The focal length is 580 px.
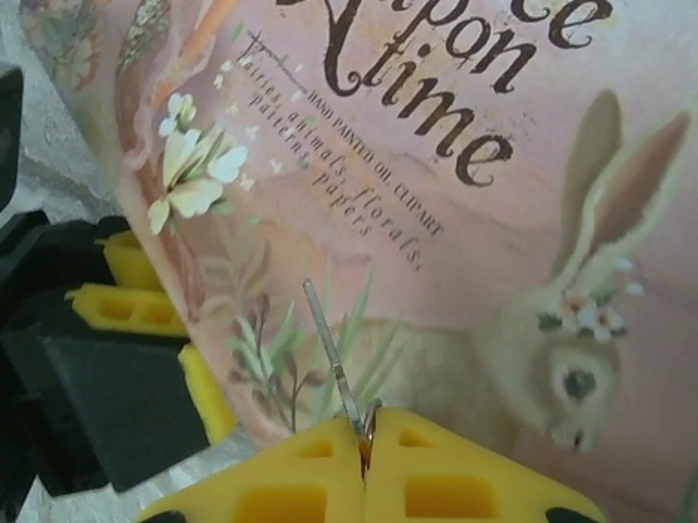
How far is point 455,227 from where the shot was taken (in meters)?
0.103

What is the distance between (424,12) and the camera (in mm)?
112

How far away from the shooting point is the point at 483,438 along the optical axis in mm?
95

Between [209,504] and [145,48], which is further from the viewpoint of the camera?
[145,48]

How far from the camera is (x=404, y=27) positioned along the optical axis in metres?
0.114

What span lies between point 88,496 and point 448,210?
248 mm

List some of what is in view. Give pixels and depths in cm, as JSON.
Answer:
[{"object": "key", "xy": [331, 352], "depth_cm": 10.7}]

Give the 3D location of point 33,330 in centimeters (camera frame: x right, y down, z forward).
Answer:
(-8.0, 1.7, 14.9)

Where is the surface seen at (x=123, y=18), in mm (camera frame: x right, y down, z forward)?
(-66, -71, 165)

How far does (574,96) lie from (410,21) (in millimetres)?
38

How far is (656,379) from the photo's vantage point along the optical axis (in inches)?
3.28

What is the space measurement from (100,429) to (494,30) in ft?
0.458

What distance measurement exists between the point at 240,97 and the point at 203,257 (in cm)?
3.8

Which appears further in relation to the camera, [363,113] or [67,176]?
[67,176]

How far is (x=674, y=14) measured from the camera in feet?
0.288

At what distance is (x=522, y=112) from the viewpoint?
0.324ft

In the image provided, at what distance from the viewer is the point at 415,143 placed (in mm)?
109

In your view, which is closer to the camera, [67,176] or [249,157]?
[249,157]
